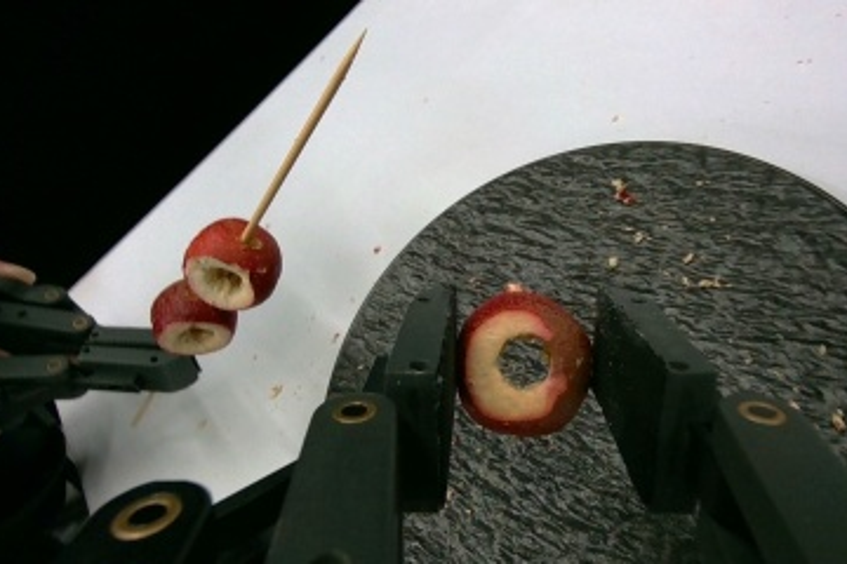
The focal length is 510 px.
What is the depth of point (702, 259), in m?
0.187
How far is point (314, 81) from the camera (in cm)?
43.6
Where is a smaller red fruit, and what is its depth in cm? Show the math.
Location: (191, 325)
Edge pixels: (153, 302), (225, 346)
Span in pixels = sqrt((225 - 153)^2 + (346 - 302)^2) = 84 px
Real span: about 3.0 cm
Distance = focal length * real span / span in pixels = 510 * 3.0 / 84 = 18.2 cm
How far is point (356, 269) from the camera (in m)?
0.285
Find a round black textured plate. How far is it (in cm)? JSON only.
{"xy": [787, 290], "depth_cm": 16.6}
